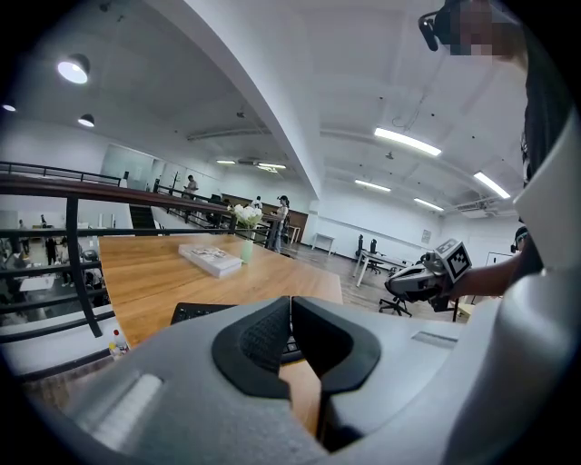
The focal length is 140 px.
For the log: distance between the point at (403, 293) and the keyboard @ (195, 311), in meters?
approximately 0.48 metres

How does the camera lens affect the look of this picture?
It is a wide fisheye-style view, with curved lines and dark, rounded corners.

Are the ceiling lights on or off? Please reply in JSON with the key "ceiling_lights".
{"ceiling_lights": "on"}

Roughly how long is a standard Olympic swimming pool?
50 metres

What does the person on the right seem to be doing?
Operating a hand-held gripper device

